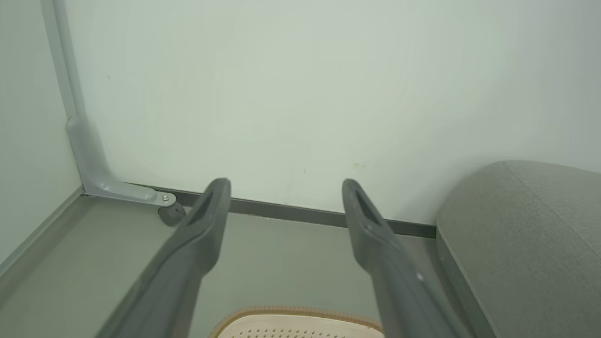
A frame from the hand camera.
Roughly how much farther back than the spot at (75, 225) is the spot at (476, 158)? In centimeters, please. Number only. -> 9.3
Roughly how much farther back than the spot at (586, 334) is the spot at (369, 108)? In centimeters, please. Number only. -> 23.3
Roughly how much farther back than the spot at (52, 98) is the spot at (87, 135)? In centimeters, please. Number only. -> 8.7
